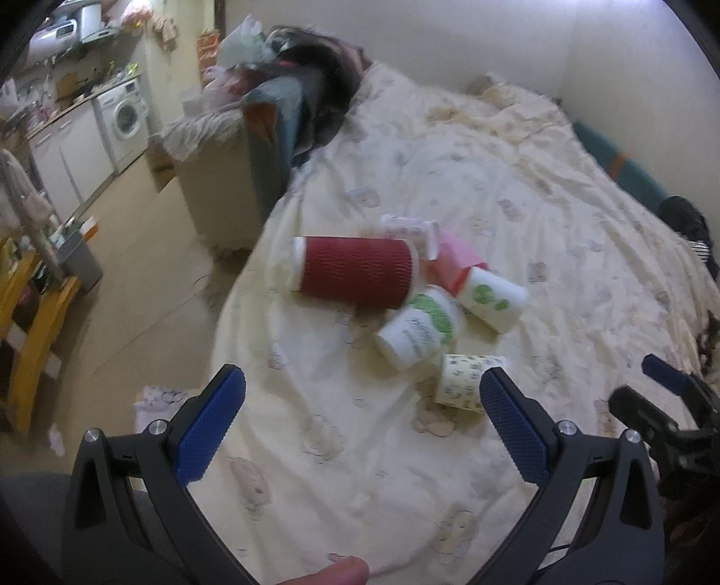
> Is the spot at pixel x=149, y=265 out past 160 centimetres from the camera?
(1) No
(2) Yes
1
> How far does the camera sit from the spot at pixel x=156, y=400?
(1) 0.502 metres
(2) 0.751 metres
1
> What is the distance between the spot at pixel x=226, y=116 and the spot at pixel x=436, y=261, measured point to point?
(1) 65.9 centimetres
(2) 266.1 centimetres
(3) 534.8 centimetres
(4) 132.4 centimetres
1
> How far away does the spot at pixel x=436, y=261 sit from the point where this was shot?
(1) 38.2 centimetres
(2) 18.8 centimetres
1
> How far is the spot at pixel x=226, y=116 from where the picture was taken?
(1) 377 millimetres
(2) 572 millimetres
2
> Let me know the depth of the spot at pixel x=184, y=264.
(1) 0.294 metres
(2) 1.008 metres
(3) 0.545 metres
2
